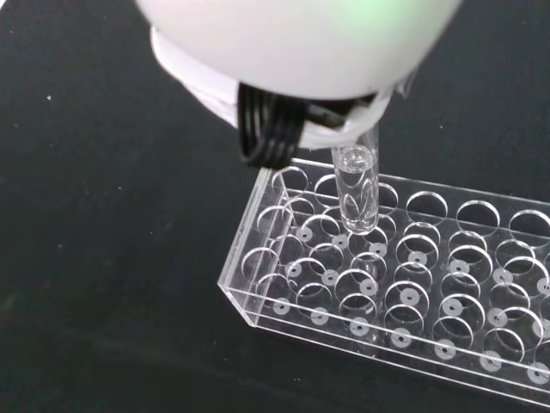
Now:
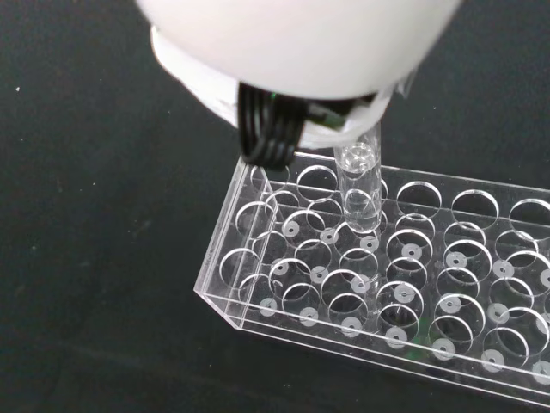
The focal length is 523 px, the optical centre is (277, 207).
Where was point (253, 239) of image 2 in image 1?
[271, 239]
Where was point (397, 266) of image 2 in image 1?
[405, 267]
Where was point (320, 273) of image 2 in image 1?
[330, 275]
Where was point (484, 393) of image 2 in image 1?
[483, 392]
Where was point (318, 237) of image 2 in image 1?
[330, 241]
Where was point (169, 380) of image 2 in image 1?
[187, 372]
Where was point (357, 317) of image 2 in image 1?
[366, 318]
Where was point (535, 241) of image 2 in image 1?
[532, 248]
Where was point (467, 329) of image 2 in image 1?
[467, 329]
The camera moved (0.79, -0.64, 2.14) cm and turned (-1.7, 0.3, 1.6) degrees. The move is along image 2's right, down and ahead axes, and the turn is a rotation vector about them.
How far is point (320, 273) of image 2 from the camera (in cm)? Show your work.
Same point in image 1: (330, 275)
Lens distortion: small
With the camera's turn undone = (330, 275) rotated by (1.7, -0.3, -1.6) degrees = (329, 258)
Parallax in y = 258 - 273 = -15 px
Pixels from centre = 258 - 207 = 51 px
Depth = (focal length * move down - pixels from centre * move ahead) / parallax = (523 * (-0.64) - 51 * 2.14) / (-15) = (-334.72 - 109.14) / (-15) = -443.86 / (-15) = 29.6 cm
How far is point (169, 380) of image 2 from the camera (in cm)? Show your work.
Same point in image 1: (187, 372)
Lens distortion: small
With the camera's turn undone = (187, 372) rotated by (1.7, -0.3, -1.6) degrees = (189, 358)
Parallax in y = 358 - 380 = -22 px
Pixels from centre = 358 - 207 = 151 px
Depth = (focal length * move down - pixels from centre * move ahead) / parallax = (523 * (-0.64) - 151 * 2.14) / (-22) = (-334.72 - 323.14) / (-22) = -657.86 / (-22) = 29.9 cm
